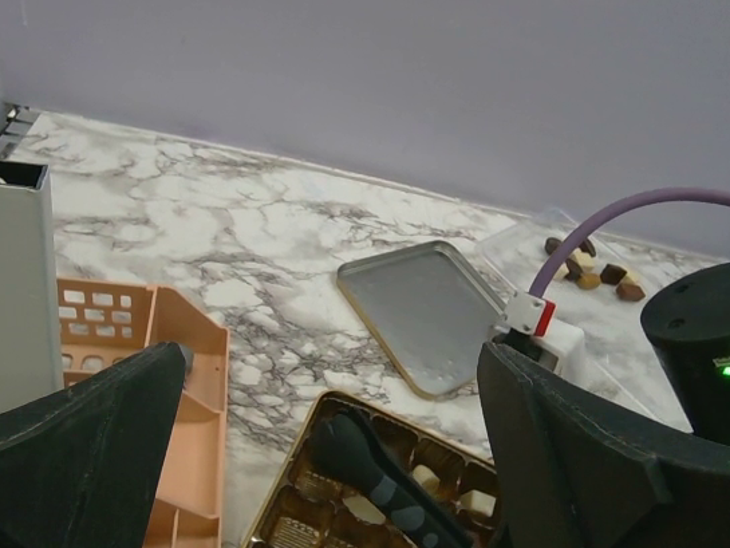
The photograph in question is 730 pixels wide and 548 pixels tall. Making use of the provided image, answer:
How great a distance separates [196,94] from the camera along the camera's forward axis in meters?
0.669

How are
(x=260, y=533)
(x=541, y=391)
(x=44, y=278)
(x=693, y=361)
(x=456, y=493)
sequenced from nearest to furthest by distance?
1. (x=541, y=391)
2. (x=44, y=278)
3. (x=693, y=361)
4. (x=260, y=533)
5. (x=456, y=493)

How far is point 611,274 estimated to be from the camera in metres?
0.752

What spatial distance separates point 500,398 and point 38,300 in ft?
0.494

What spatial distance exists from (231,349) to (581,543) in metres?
0.442

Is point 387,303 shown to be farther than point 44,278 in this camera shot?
Yes

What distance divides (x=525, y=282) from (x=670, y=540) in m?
0.668

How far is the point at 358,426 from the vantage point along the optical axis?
13.67 inches

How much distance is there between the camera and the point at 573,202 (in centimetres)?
82.7

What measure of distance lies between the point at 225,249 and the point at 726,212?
0.794 m

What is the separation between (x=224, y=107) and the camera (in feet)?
2.244

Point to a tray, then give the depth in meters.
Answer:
[275, 539], 0.378 meters

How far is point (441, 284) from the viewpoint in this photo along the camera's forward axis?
0.645 meters

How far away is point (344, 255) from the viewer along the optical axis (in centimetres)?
63.4

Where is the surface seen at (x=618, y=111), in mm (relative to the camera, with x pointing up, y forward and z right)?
(219, 719, 342)

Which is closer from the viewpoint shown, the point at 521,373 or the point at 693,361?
the point at 521,373

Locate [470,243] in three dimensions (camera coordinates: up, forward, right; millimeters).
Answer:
(42, 729, 145)

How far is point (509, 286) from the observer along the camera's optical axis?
690 millimetres
